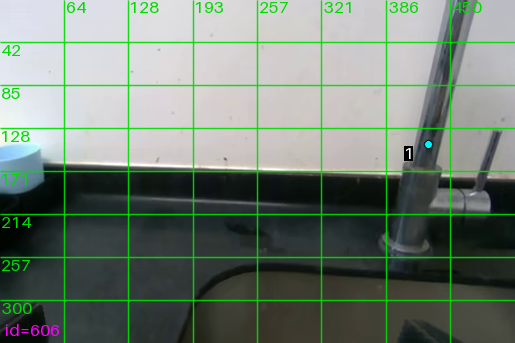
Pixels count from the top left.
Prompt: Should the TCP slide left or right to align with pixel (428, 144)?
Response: Right

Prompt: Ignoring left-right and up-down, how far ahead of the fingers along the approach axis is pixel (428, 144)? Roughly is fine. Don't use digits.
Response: Twenty-seven centimetres

